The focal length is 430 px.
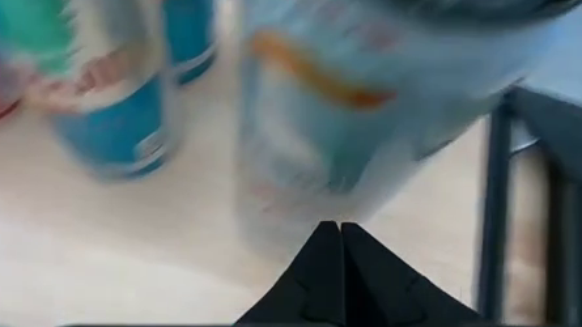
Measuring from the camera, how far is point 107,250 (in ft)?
0.579

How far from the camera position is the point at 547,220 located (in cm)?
26.1

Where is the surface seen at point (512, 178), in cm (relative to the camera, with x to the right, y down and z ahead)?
(13.7, 0.9, 26.0)

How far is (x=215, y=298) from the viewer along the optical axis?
174mm

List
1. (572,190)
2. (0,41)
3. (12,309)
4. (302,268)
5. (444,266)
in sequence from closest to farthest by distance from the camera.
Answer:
1. (302,268)
2. (0,41)
3. (12,309)
4. (444,266)
5. (572,190)

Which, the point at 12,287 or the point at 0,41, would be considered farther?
the point at 12,287

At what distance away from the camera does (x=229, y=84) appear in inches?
8.60

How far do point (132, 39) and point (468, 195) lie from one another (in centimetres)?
16.7

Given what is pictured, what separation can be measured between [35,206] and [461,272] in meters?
0.188

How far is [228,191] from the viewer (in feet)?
0.634

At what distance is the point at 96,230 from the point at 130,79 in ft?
0.254

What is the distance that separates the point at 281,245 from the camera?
0.186 m

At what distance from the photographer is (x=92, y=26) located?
108 millimetres

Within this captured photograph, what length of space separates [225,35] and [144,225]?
0.361 ft

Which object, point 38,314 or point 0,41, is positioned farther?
point 38,314

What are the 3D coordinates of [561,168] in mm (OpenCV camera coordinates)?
(169, 3, 261)

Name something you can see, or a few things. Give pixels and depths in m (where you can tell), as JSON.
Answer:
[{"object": "black post", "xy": [501, 192], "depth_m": 0.249}, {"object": "pale can", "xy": [294, 192]}]

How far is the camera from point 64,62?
114mm
